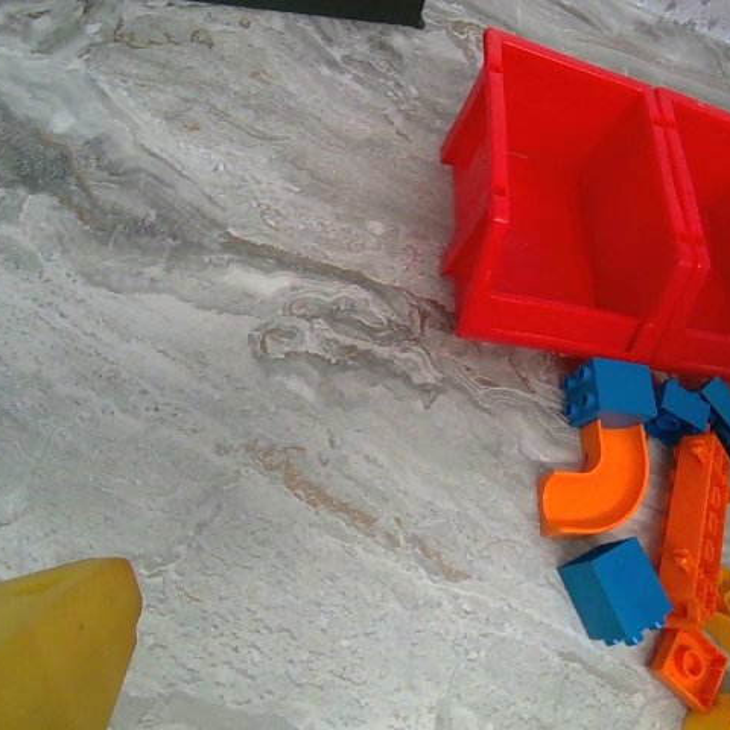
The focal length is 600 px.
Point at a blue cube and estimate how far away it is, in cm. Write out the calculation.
Pixel: (616, 590)
Edge pixels: (577, 615), (656, 575)
Size in the image = sqrt((656 - 577)^2 + (615 - 575)^2) = 89 px
Actual size ≈ 4.4 cm
Depth = focal length * actual size / size in the image = 600 * 4.4 / 89 = 29.7 cm
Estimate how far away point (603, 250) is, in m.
0.399
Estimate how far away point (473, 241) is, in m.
0.321
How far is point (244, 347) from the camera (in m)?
0.302
